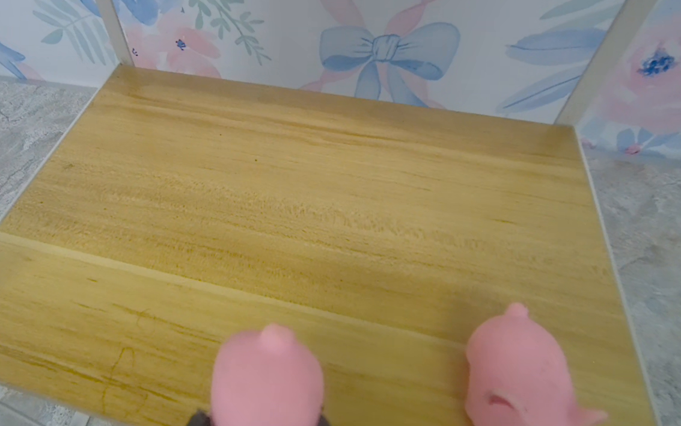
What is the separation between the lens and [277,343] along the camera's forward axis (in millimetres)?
92

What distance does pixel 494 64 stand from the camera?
0.465 metres

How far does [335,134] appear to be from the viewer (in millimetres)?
238

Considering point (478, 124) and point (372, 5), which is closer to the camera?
point (478, 124)

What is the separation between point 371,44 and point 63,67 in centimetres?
41.3

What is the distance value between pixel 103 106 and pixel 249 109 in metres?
0.094

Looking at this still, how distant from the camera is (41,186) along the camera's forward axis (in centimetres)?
19.3

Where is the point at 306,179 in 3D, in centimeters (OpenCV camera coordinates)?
(-2.0, -1.7, 21.7)

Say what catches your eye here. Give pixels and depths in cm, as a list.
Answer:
- pink pig [268, 375]: 8.6 cm

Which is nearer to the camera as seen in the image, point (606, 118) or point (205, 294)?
point (205, 294)

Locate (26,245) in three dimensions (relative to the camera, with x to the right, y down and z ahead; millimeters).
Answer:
(-154, 15, 172)

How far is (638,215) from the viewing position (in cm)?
45.7

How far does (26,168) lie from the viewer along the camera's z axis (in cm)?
39.9

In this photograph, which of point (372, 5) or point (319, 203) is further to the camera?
point (372, 5)

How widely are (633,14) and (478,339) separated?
161 mm

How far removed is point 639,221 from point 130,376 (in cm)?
47.3

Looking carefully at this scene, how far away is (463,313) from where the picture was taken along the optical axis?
0.184 meters

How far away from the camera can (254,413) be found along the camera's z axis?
8.1cm
